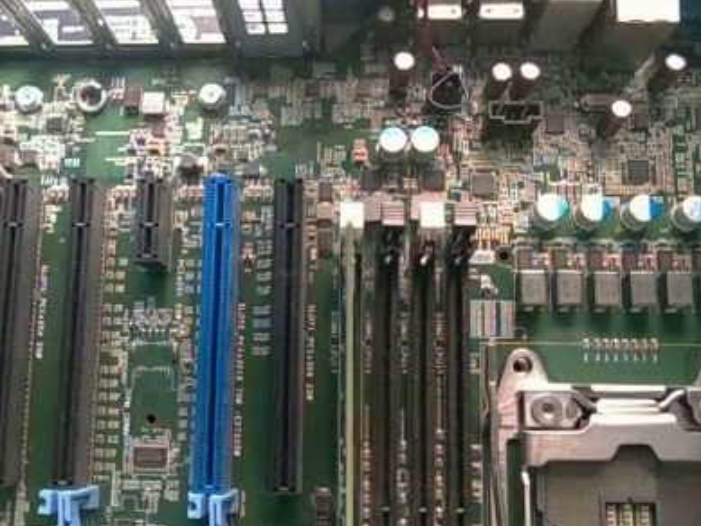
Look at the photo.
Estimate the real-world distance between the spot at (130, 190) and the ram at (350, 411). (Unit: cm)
That's roughly 9.6cm.
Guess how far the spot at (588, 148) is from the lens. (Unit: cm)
The camera is 22.1cm from the spot at (588, 148).
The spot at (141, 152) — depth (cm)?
About 22.1cm from the camera.
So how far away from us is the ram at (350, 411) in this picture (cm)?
20.3cm.
